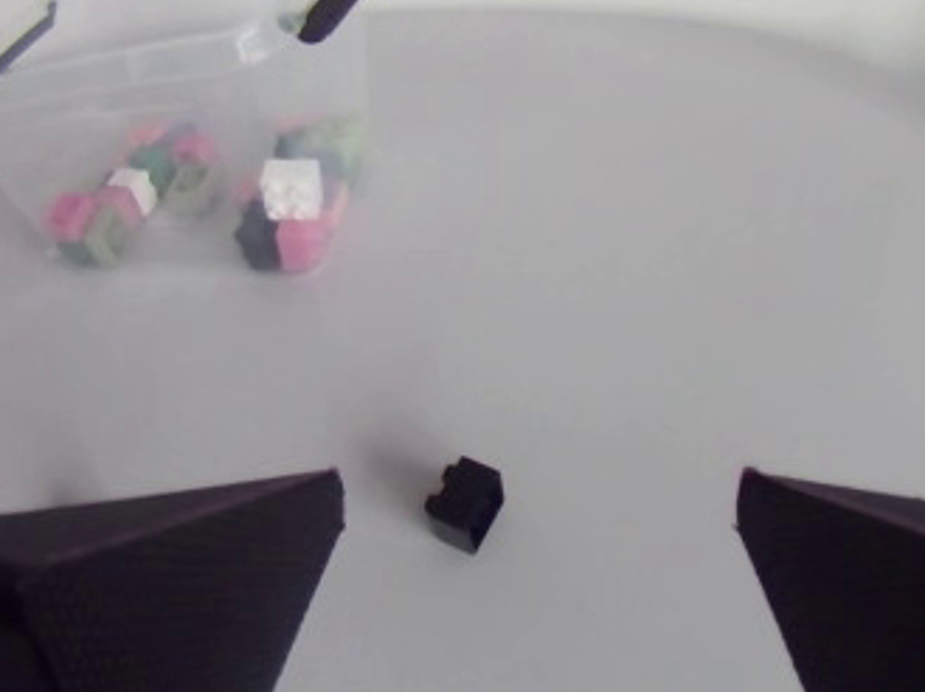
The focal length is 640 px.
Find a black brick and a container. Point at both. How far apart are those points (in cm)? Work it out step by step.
Black brick: pixel (468, 502), depth ≈ 26.4 cm
Container: pixel (96, 18), depth ≈ 36.9 cm
Gap across the image ≈ 45.2 cm
Depth gap = 36.9 − 26.4 = 10.5 cm
Distance = √(gap across the image² + depth gap²) = √(45.2² + 10.5²) = 46.4 cm
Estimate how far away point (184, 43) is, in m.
0.224
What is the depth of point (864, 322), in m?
0.358
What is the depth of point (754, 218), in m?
0.413
